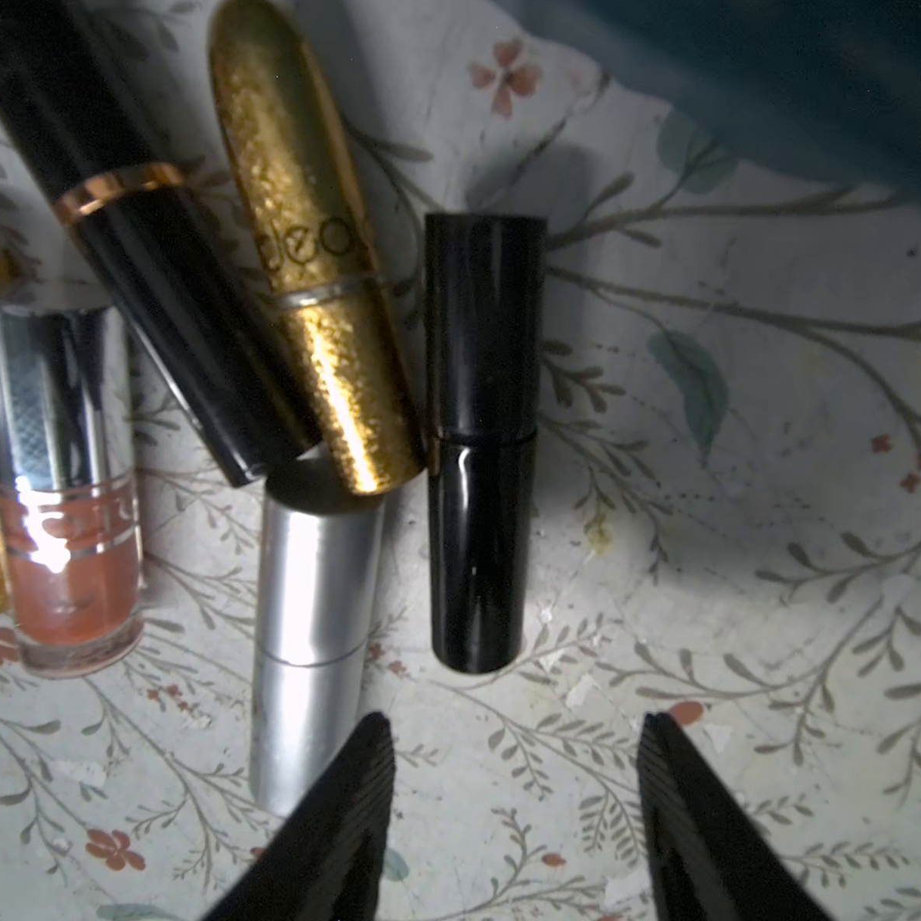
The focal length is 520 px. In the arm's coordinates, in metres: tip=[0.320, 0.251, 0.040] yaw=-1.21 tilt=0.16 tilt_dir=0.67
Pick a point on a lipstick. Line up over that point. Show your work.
Lipstick: at (486, 253)
Where the gripper would land: (532, 636)
Error right in the picture ≈ -0.007 m
Error up in the picture ≈ 0.080 m
Picture right, in the arm's axes = (cos(yaw), sin(yaw)) = (cos(-1.21), sin(-1.21)) = (0.353, -0.936)
Picture up, in the arm's axes = (-sin(yaw), cos(yaw)) = (0.936, 0.353)
Move = error right × picture right + error up × picture up = -0.007 × (0.353, -0.936) + 0.080 × (0.936, 0.353) = (0.072, 0.035) m
Target = tip + move = (0.320, 0.251) + (0.072, 0.035) = (0.392, 0.286) m
Distance to move = √(0.072² + 0.035²) = 0.080 m
Lined up before the move (within 0.02 m)? 0.080 ≥ 0.02, so no
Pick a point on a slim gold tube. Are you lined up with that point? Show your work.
Slim gold tube: at (275, 105)
Where the gripper would land: (532, 636)
Error right in the picture ≈ -0.039 m
Error up in the picture ≈ 0.099 m
Picture right, in the arm's axes = (cos(yaw), sin(yaw)) = (cos(-1.21), sin(-1.21)) = (0.353, -0.936)
Picture up, in the arm's axes = (-sin(yaw), cos(yaw)) = (0.936, 0.353)
Move = error right × picture right + error up × picture up = -0.039 × (0.353, -0.936) + 0.099 × (0.936, 0.353) = (0.079, 0.071) m
Target = tip + move = (0.320, 0.251) + (0.079, 0.071) = (0.399, 0.322) m
Distance to move = √(0.079² + 0.071²) = 0.106 m
Lined up (within 0.02 m)? 0.106 ≥ 0.02, so no
